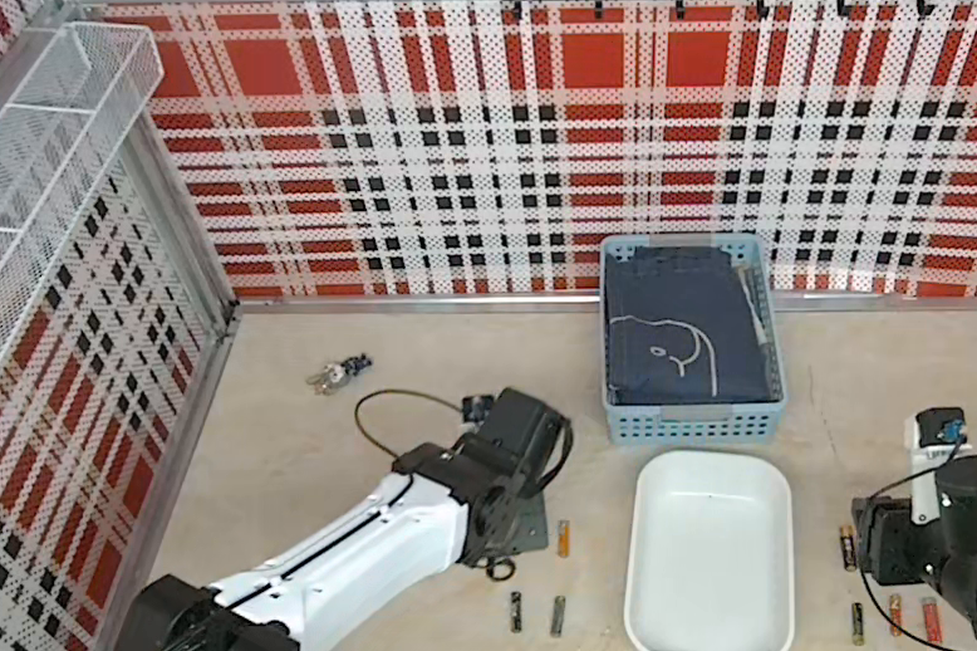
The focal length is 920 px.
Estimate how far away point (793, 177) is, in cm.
115.5
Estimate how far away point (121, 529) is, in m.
1.050
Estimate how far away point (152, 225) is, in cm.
112.4
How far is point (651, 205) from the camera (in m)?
1.185
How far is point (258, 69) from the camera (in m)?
1.013
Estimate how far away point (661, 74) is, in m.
1.031
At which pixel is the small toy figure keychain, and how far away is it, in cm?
(324, 380), 113.0 cm
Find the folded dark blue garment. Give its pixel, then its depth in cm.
(685, 323), 109.7 cm
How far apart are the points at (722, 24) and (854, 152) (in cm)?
24.7
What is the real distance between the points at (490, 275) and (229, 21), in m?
0.449
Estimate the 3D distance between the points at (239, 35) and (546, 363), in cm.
51.1
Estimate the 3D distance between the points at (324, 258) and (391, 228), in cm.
11.4
